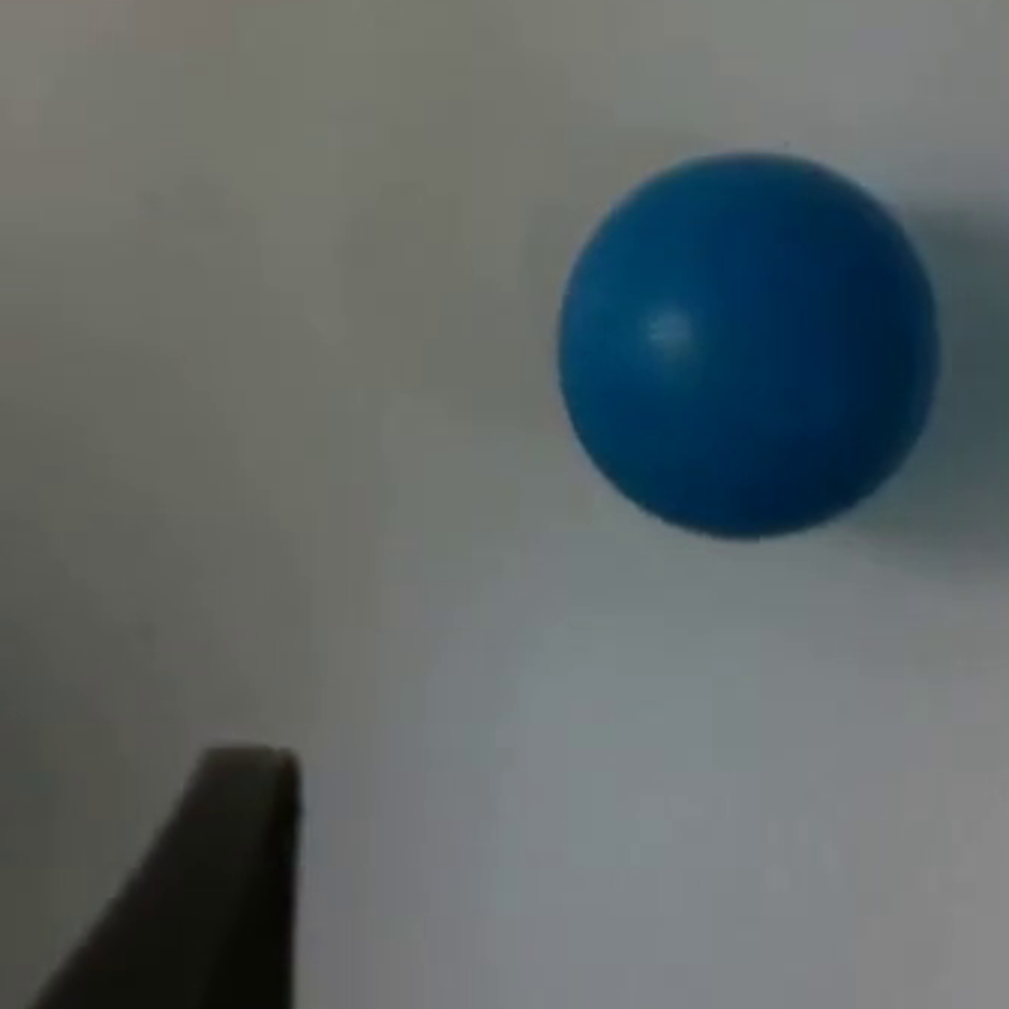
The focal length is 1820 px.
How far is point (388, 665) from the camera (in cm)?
24.1
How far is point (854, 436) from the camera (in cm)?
20.6
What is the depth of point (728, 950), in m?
0.244
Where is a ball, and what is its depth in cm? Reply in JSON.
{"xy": [752, 343], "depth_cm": 20.5}
